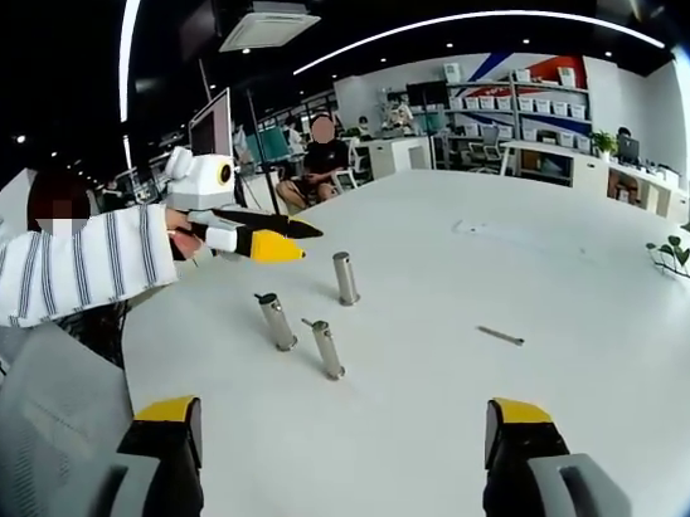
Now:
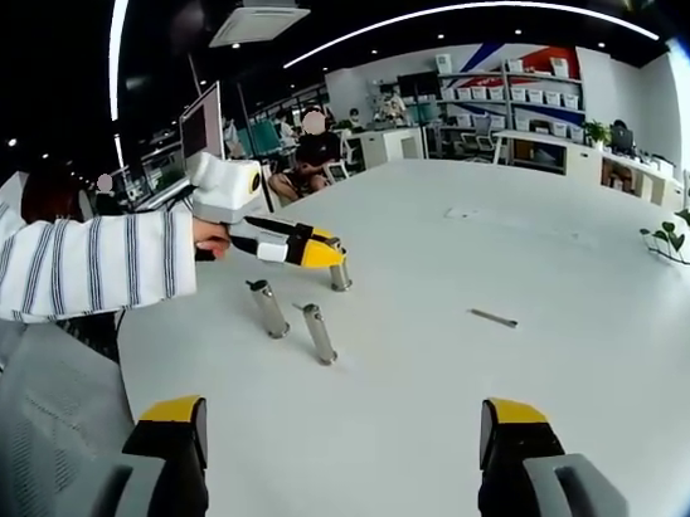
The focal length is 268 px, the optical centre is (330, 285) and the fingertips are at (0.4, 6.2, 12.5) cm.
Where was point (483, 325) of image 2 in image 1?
[489, 342]
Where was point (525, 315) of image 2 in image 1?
[531, 331]
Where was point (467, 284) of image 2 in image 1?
[474, 301]
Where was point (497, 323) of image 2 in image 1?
[504, 341]
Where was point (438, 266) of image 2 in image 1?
[446, 281]
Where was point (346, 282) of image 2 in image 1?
[354, 296]
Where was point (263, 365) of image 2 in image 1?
[269, 377]
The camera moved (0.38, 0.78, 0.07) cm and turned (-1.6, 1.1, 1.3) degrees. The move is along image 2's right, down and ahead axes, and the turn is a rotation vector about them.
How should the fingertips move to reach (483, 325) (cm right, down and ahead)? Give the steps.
Same point in image 1: (489, 342)
Lens distortion: too large to triangulate
Estimated depth ~ 23.2 cm
Right of the camera ~ 15.1 cm
Down from the camera ~ 4.0 cm
Offset = (right, down, depth) - fingertips = (15.1, 4.0, 23.2) - (0.4, 6.2, 12.5) = (14.7, -2.2, 10.7) cm
Between the fingers? no
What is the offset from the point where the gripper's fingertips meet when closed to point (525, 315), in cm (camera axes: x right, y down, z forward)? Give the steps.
Same point in image 1: (531, 331)
Lens distortion: too large to triangulate
Estimated depth ~ 22.4 cm
Right of the camera ~ 20.3 cm
Down from the camera ~ 3.1 cm
Offset = (right, down, depth) - fingertips = (20.3, 3.1, 22.4) - (0.4, 6.2, 12.5) = (19.9, -3.1, 9.9) cm
Between the fingers? no
